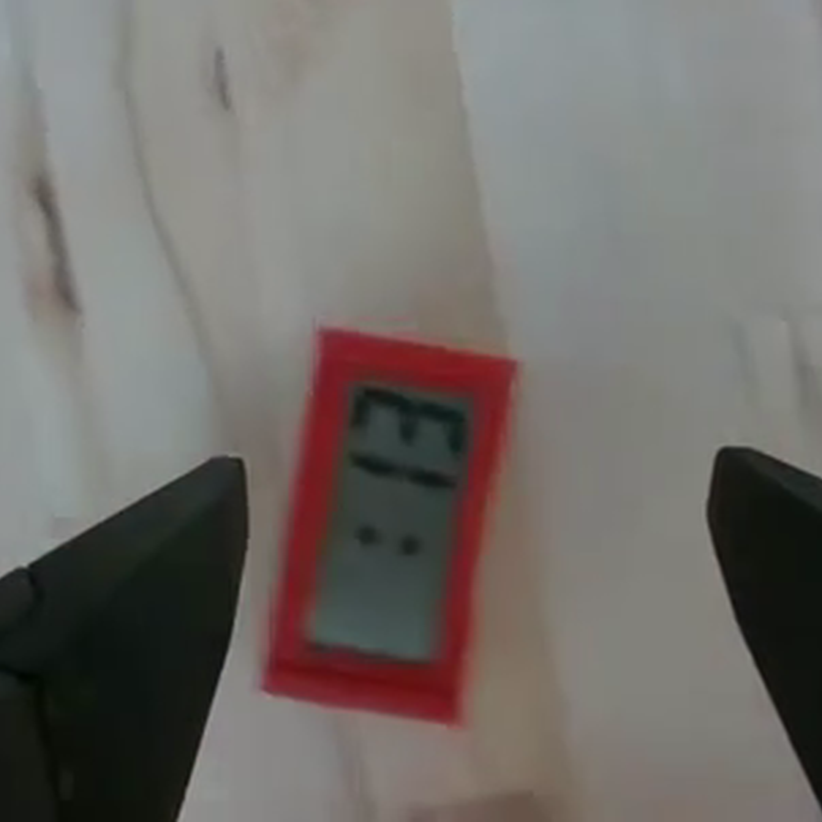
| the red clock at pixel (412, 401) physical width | 3 cm |
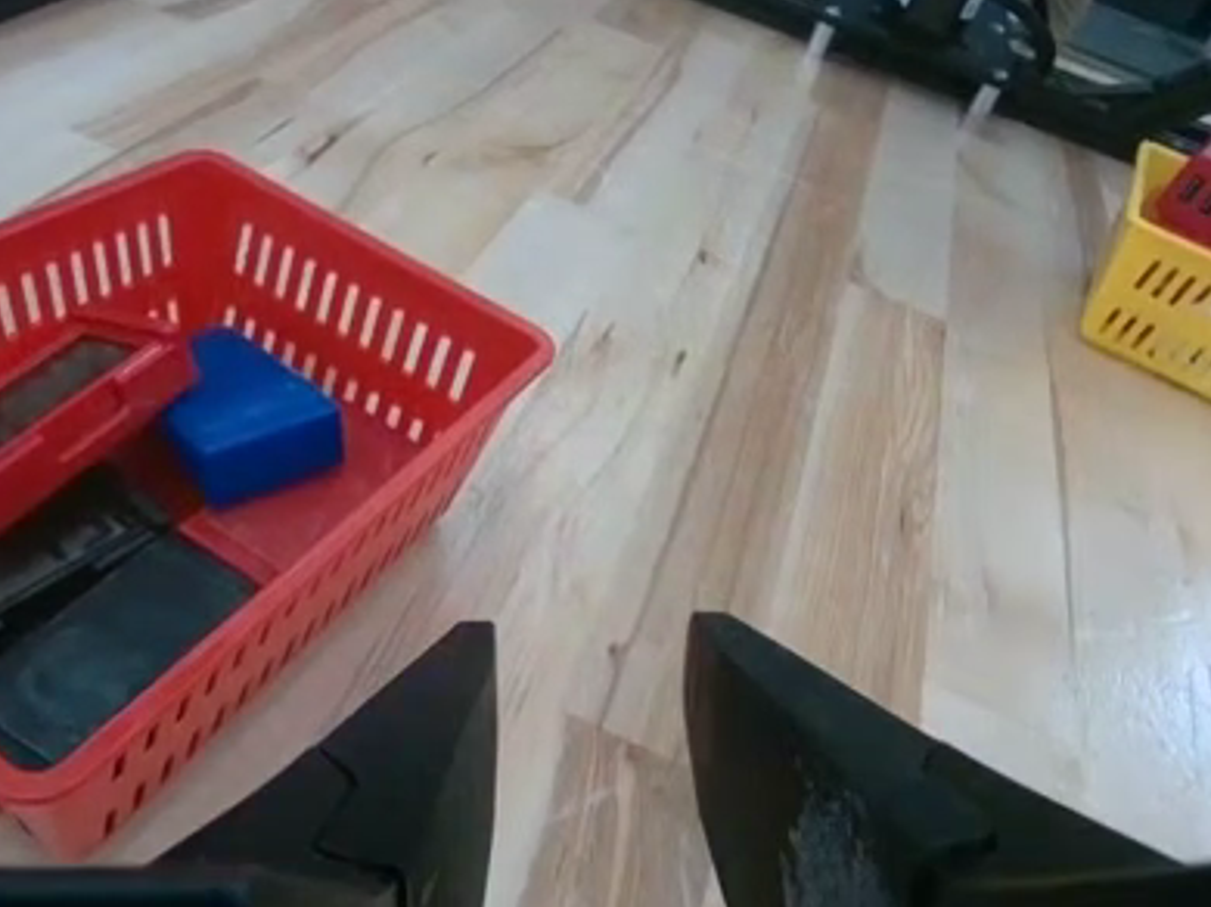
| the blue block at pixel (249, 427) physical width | 4 cm |
